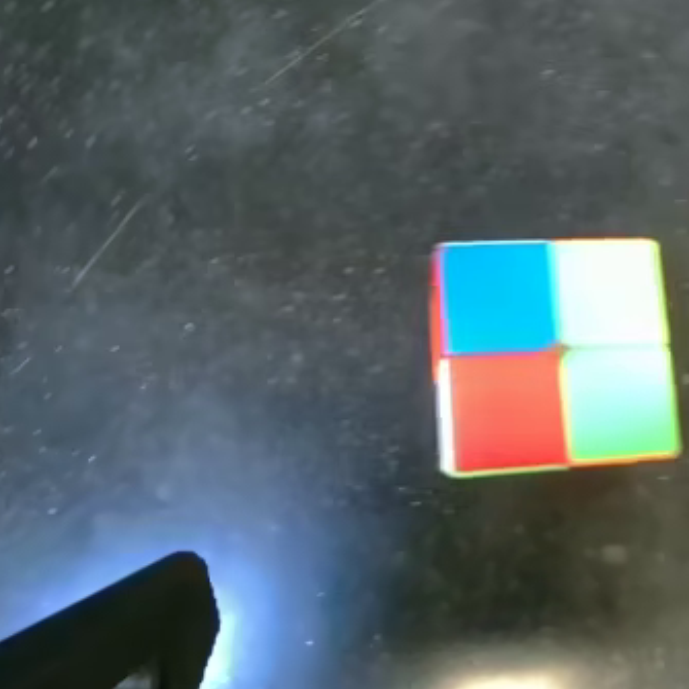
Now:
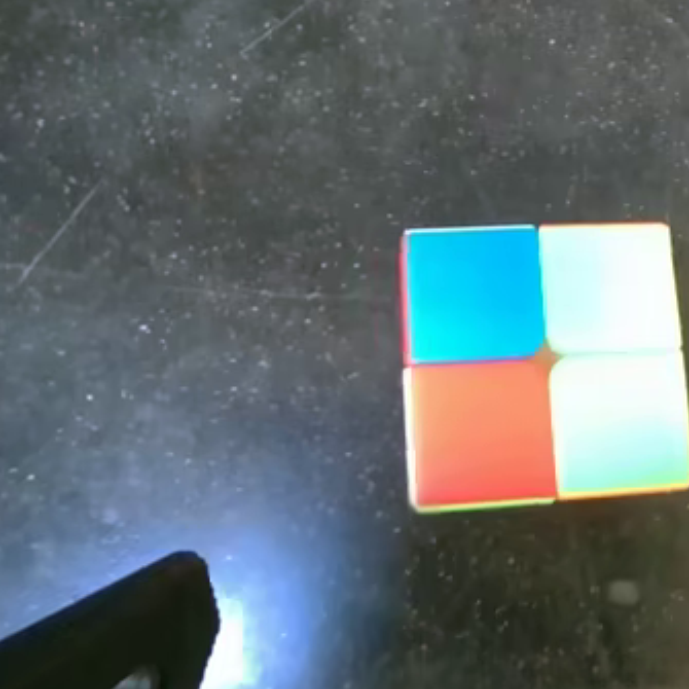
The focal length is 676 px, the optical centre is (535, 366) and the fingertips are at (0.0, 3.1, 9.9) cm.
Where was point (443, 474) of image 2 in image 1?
[474, 445]
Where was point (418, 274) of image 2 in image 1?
[450, 282]
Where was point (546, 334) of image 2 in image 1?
[557, 331]
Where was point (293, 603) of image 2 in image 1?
[327, 569]
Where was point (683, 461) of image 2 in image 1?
[671, 434]
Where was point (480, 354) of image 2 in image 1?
[503, 348]
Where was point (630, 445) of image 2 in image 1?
[626, 421]
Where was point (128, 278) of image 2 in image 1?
[174, 282]
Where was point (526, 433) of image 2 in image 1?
[542, 412]
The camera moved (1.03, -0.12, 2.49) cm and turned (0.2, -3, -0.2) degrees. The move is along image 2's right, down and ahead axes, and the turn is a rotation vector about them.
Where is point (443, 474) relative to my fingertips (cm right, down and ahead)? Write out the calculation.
In image 1: (474, 445)
Lens distortion: small
Corrected for the turn = (474, 445) rotated by (-0.2, 3, 0.2) degrees = (509, 447)
Parallax in x = 509 - 443 = 66 px
Pixels from centre = 509 - 535 = -26 px
Depth = (focal length × move right - pixels from centre × move ahead) / parallax = (676 × 1.03 - (-26) × 2.49) / 66 = (696.28 - (-64.74)) / 66 = 761.02 / 66 = 11.5 cm
Right of the camera = (x - centre x) × depth / focal length = (443 - 535) × 11.5 / 676 = -1.6 cm
Down from the camera = (y - centre y) × depth / focal length = (474 - 366) × 11.5 / 676 = 1.8 cm
Offset = (right, down, depth) - fingertips = (-1.6, 1.8, 11.5) - (0.0, 3.1, 9.9) = (-1.6, -1.3, 1.6) cm
Is that point where the fingertips would close? no
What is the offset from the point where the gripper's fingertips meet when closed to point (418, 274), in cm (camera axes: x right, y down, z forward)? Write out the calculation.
In image 1: (450, 282)
Lens distortion: small
Corrected for the turn = (450, 282) rotated by (-0.2, 3, 0.2) degrees = (486, 285)
Parallax in x = 486 - 418 = 68 px
Pixels from centre = 486 - 535 = -49 px
Depth = (focal length × move right - pixels from centre × move ahead) / parallax = (676 × 1.03 - (-49) × 2.49) / 68 = (696.28 - (-122.01)) / 68 = 818.29 / 68 = 12.0 cm
Right of the camera = (x - centre x) × depth / focal length = (418 - 535) × 12.0 / 676 = -2.1 cm
Down from the camera = (y - centre y) × depth / focal length = (274 - 366) × 12.0 / 676 = -1.6 cm
Offset = (right, down, depth) - fingertips = (-2.1, -1.6, 12.0) - (0.0, 3.1, 9.9) = (-2.1, -4.7, 2.1) cm
Is that point where the fingertips would close? no
